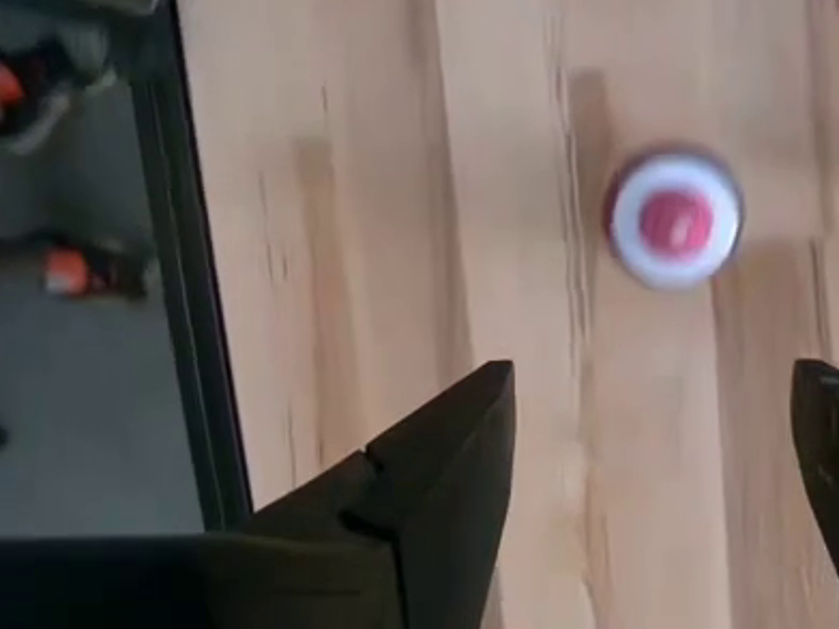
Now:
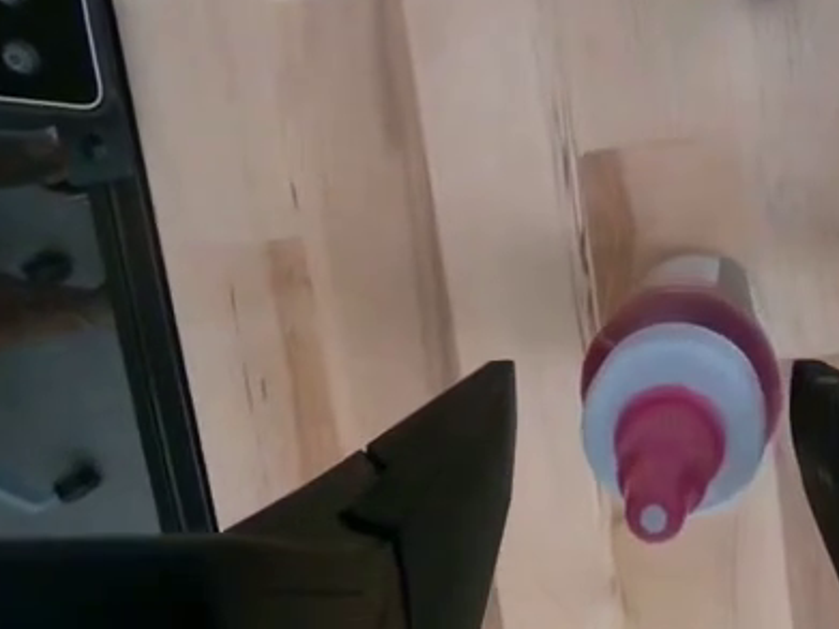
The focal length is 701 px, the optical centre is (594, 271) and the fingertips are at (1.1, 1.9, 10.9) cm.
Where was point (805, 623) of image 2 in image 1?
[732, 454]
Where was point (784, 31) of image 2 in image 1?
out of view
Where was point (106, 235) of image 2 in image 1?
[145, 127]
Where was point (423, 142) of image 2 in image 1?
[440, 60]
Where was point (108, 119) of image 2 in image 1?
[154, 23]
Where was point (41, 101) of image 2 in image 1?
out of view
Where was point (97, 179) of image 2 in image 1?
[141, 76]
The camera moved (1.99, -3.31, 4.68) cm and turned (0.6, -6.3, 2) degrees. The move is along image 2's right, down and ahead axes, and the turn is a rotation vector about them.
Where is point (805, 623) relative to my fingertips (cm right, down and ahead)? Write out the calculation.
In image 1: (732, 454)
Lens distortion: small
Without the rotation = (732, 454) rotated by (-0.6, 6.3, -2) degrees = (821, 461)
Shift in y = 461 - 623 = -162 px
Pixels from centre = 461 - 271 = 190 px
Depth = (focal length * move down - pixels from centre * move ahead) / shift = (701 * (-3.31) - 190 * 4.68) / (-162) = (-2320.31 - 889.2) / (-162) = -3209.51 / (-162) = 19.8 cm
Right of the camera ~ 6.0 cm
Down from the camera ~ 10.1 cm
From the fingertips = (right, down, depth) - fingertips = (6.0, 10.1, 19.8) - (1.1, 1.9, 10.9) = (4.9, 8.2, 8.9) cm
Between the fingers? no
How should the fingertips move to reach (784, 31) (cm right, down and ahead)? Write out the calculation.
In image 1: out of view, so can't triangulate
Depth ~ 18.0 cm
Right of the camera = (x - centre x) * depth / focal length = (784 - 594) * 18.0 / 701 = 4.9 cm
Down from the camera = (y - centre y) * depth / focal length = (31 - 271) * 18.0 / 701 = -6.2 cm
From the fingertips = (right, down, depth) - fingertips = (4.9, -6.2, 18.0) - (1.1, 1.9, 10.9) = (3.8, -8.1, 7.1) cm
Between the fingers? no
